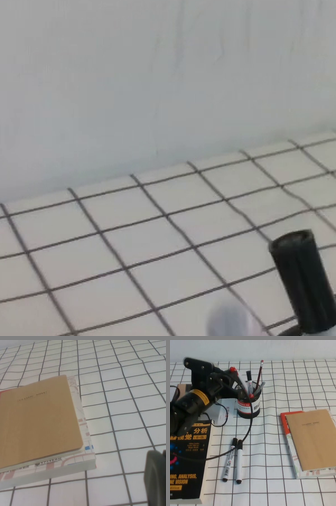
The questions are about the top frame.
Report the depth value at pixel (300, 1). Report lengths in inches. Reply in plain English. That's 19.8 inches.
What is the distance between the camera and pixel (254, 41) (inches)? Reply in plain English. Approximately 19.7 inches.
Judging from the image, how far is pixel (300, 1) from pixel (177, 127) (inches)? Reply in plain English. About 5.2 inches, straight-line.
Find the distance between pixel (177, 127) and the camera. Report lengths in inches. Reply in plain English. Estimated at 20.0 inches.
